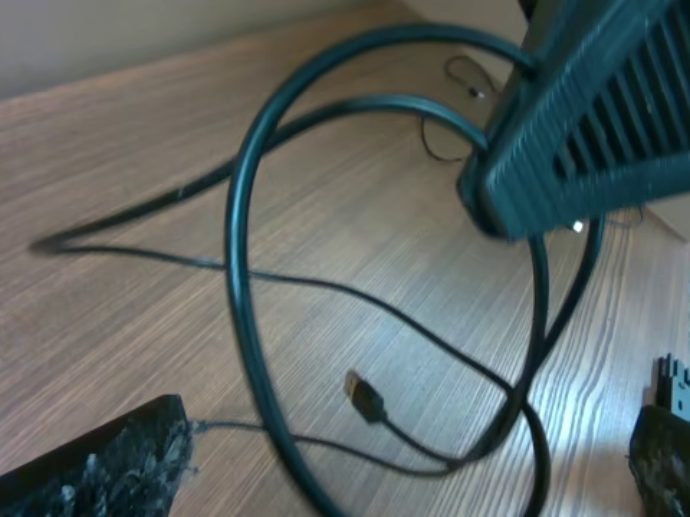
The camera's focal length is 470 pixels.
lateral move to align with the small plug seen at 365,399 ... left by 1.7 inches
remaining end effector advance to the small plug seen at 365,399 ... 9.6 inches
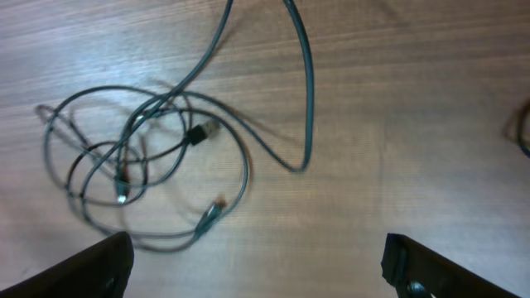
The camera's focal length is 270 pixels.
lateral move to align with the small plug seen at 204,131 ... left by 2.2 inches
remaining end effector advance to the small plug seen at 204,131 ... 6.7 inches
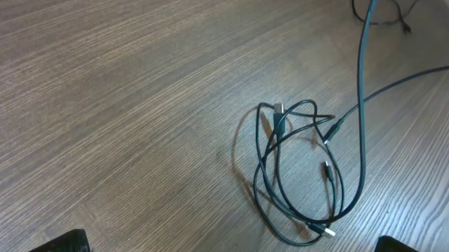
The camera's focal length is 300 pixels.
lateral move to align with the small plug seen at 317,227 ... right by 4.0 inches
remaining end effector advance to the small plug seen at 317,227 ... 8.4 inches
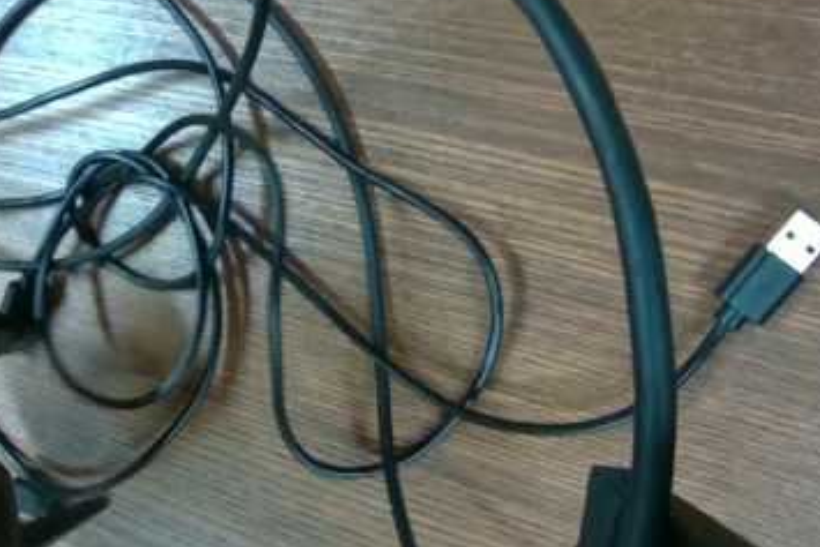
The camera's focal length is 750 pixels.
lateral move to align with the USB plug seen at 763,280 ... right by 4.5 inches
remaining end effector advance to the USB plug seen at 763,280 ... 3.8 inches
